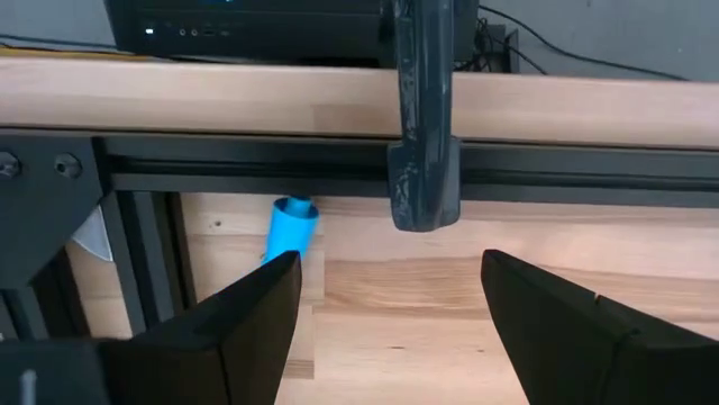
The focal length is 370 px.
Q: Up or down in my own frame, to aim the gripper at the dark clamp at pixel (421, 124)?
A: Up.
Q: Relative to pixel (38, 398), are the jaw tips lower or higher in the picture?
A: Higher.
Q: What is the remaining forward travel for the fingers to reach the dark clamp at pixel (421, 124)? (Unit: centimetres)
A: 1.2 centimetres.
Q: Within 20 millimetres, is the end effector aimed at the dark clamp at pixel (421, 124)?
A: No.
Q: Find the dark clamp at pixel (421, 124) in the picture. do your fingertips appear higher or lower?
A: Lower.
